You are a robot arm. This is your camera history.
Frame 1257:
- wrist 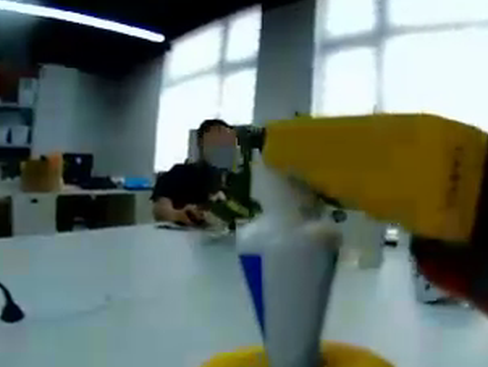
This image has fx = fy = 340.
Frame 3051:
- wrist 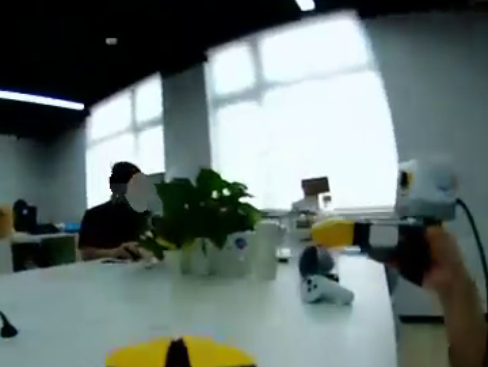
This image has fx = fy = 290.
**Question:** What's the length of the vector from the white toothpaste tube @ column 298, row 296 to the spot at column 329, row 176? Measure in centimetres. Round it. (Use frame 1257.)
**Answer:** 3 cm.

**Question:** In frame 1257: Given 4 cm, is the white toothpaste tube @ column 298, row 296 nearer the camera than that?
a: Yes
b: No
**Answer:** b

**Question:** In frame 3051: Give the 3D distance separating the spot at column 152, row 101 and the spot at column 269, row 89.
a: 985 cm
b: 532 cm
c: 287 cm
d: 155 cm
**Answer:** d

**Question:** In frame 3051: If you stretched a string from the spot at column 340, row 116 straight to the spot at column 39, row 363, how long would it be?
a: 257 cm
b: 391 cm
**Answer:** a

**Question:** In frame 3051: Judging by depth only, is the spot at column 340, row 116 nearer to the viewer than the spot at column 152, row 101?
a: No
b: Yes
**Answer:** b

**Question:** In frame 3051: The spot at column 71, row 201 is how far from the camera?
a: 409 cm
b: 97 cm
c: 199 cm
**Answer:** a

